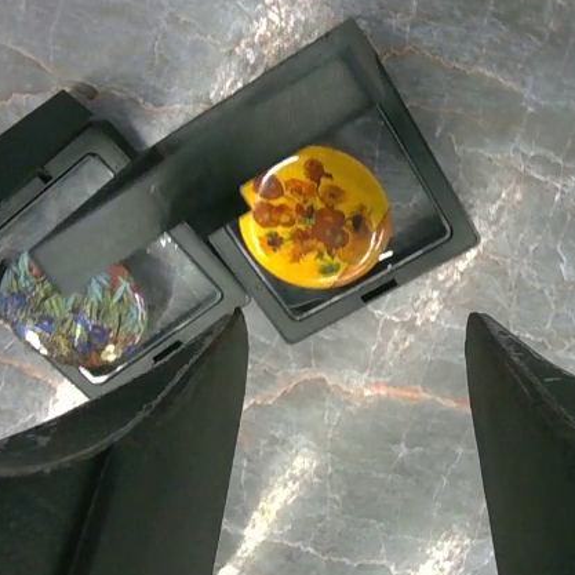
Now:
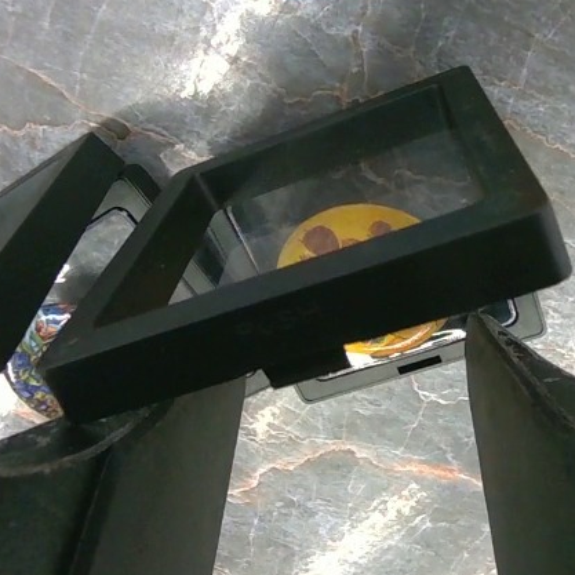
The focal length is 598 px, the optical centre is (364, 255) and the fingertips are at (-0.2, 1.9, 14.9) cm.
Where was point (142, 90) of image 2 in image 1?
[104, 55]
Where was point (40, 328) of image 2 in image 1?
[30, 268]
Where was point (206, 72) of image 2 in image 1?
[154, 33]
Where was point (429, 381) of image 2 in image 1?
[383, 300]
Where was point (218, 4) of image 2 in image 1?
out of view
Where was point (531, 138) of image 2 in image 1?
[430, 60]
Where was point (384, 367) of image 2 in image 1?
[349, 299]
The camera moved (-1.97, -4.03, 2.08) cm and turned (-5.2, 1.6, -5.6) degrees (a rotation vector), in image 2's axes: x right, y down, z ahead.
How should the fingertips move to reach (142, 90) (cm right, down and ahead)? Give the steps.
In image 1: (104, 55)
Lens distortion: small
With the camera's turn undone = (104, 55) rotated by (5.2, -1.6, 5.6) degrees = (98, -37)
Shift in y = -37 − 90 = -127 px
Pixels from centre = -37 − 255 = -292 px
Depth = (focal length × move down − pixels from centre × move ahead) ÷ shift = (598 × (-4.03) − (-292) × 2.08) ÷ (-127) = (-2409.94 − (-607.36)) ÷ (-127) = -1802.58 ÷ (-127) = 14.2 cm
Right of the camera = (x − centre x) × depth ÷ focal length = (142 − 364) × 14.2 ÷ 598 = -5.3 cm
Down from the camera = (y − centre y) × depth ÷ focal length = (90 − 255) × 14.2 ÷ 598 = -3.9 cm
Offset = (right, down, depth) − fingertips = (-5.3, -3.9, 14.2) − (-0.2, 1.9, 14.9) = (-5.1, -5.8, -0.7) cm
Between the fingers? no
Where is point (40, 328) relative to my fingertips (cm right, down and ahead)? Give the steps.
In image 1: (30, 268)
Lens distortion: small
With the camera's turn undone = (30, 268) rotated by (5.2, -1.6, 5.6) degrees = (9, 179)
Shift in y = 179 − 328 = -149 px
Pixels from centre = 179 − 255 = -76 px
Depth = (focal length × move down − pixels from centre × move ahead) ÷ shift = (598 × (-4.03) − (-76) × 2.08) ÷ (-149) = (-2409.94 − (-158.08)) ÷ (-149) = -2251.86 ÷ (-149) = 15.1 cm
Right of the camera = (x − centre x) × depth ÷ focal length = (40 − 364) × 15.1 ÷ 598 = -8.2 cm
Down from the camera = (y − centre y) × depth ÷ focal length = (328 − 255) × 15.1 ÷ 598 = 1.8 cm
Offset = (right, down, depth) − fingertips = (-8.2, 1.8, 15.1) − (-0.2, 1.9, 14.9) = (-8.0, -0.1, 0.2) cm
Between the fingers? no
